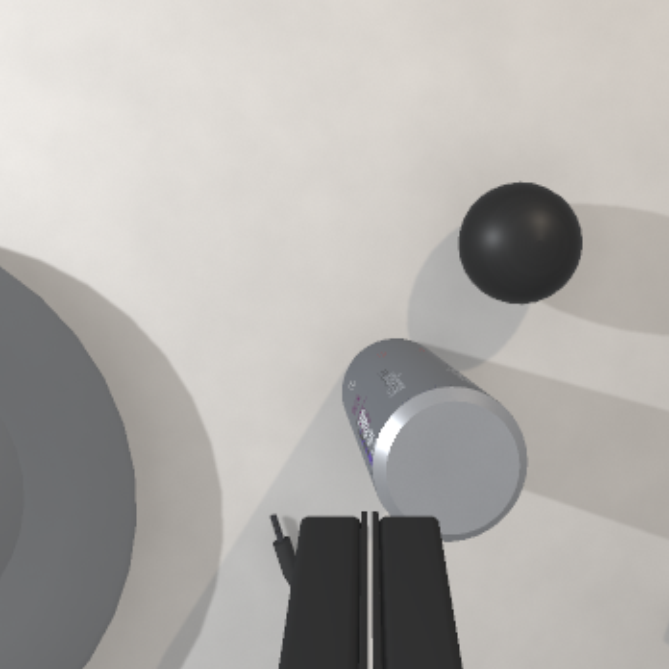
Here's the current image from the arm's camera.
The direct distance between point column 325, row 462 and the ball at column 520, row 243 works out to 14.7 centimetres.
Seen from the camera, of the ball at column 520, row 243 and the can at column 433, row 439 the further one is the ball.
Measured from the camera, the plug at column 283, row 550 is 38.5 centimetres away.
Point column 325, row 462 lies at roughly 39.0 centimetres from the camera.
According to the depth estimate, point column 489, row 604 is 40.6 centimetres from the camera.
